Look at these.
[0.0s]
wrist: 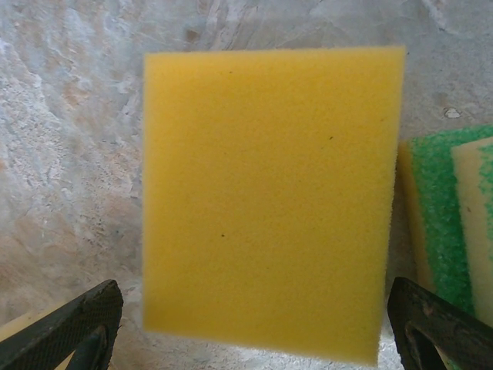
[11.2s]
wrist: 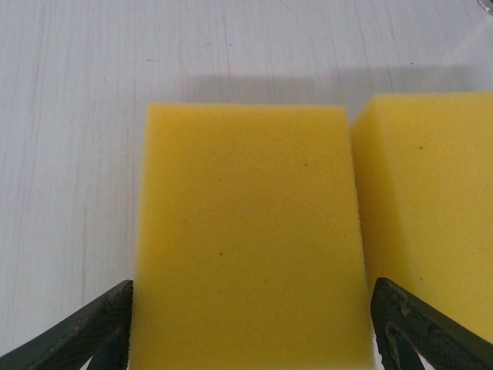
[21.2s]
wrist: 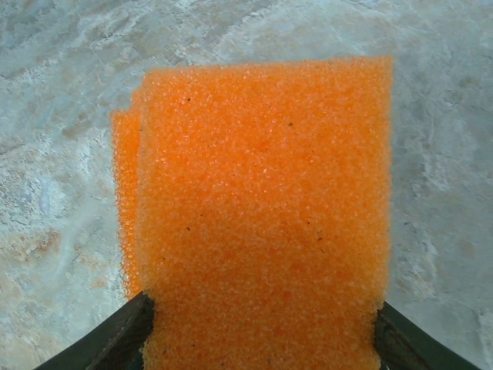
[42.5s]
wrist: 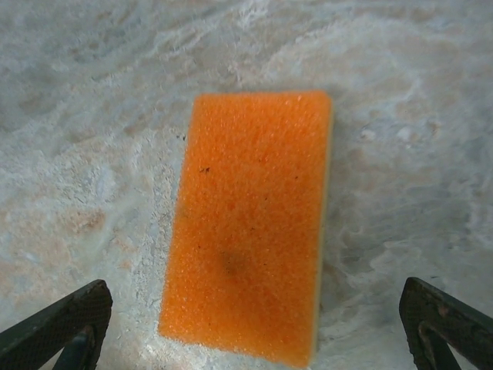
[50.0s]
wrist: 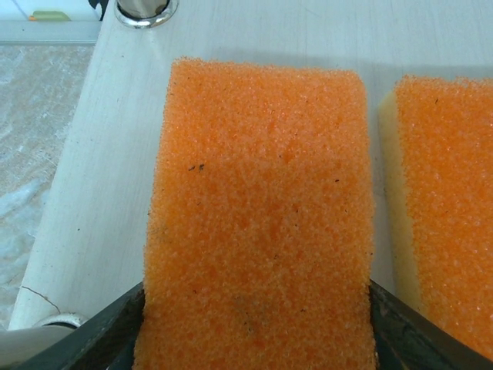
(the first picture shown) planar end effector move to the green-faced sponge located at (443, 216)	right 4.9 cm / up 3.1 cm
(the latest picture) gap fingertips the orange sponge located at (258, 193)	3.3 cm
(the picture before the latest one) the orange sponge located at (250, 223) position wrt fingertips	left 0.2 cm / up 0.1 cm / forward 4.0 cm
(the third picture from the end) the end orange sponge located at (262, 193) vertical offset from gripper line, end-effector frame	up 3.8 cm
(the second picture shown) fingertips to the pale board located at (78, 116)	left 7.5 cm / up 4.4 cm / forward 5.6 cm
